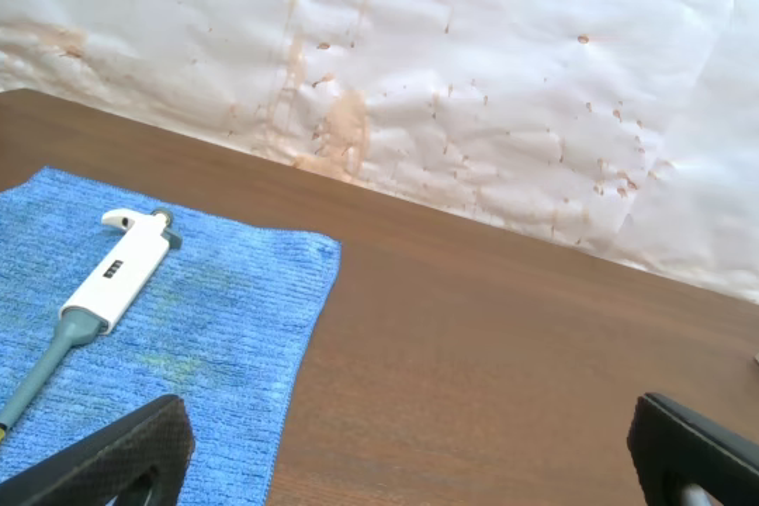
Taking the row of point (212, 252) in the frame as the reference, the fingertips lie below it.
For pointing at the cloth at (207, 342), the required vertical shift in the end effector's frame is down.
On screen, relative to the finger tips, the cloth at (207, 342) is higher.
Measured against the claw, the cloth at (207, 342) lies left.
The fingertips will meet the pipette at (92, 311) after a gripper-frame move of 8 inches left, 3 inches down and 6 inches forward.
